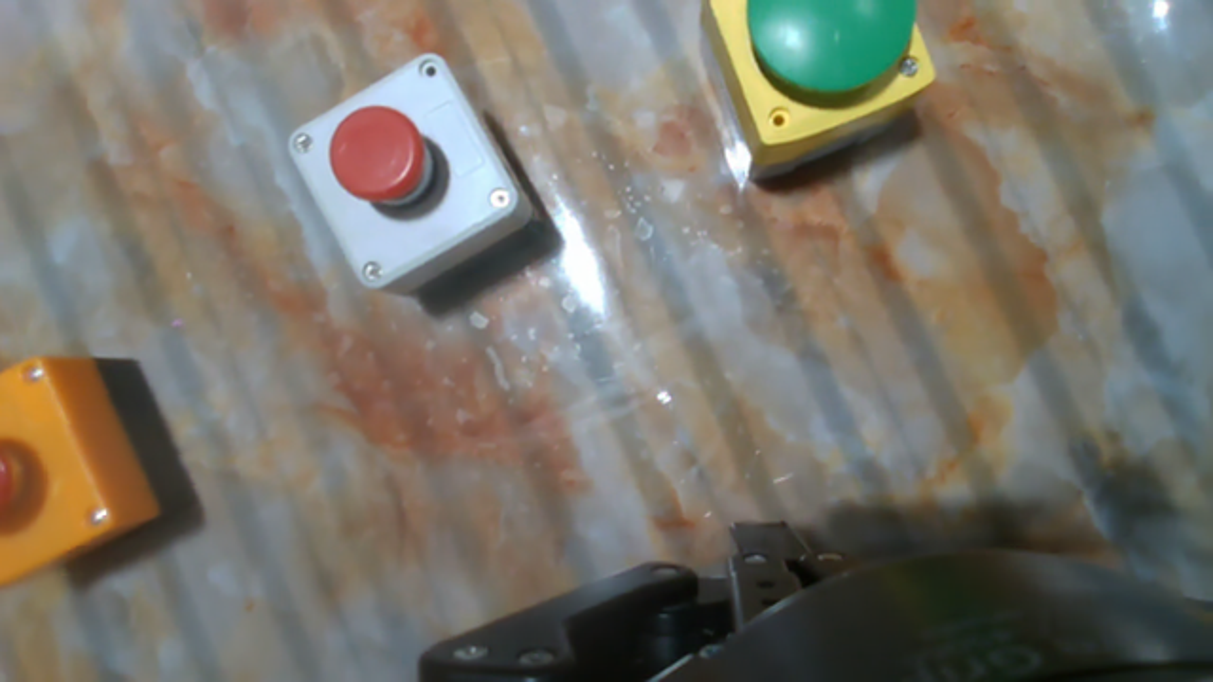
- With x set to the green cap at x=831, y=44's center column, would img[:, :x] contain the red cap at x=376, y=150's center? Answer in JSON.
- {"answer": "yes"}
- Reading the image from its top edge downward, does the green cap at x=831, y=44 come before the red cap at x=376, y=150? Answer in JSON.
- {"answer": "yes"}
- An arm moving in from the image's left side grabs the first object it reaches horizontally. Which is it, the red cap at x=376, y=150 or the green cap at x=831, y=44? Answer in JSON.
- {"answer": "the red cap"}
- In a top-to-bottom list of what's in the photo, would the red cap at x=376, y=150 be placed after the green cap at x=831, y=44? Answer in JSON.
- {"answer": "yes"}
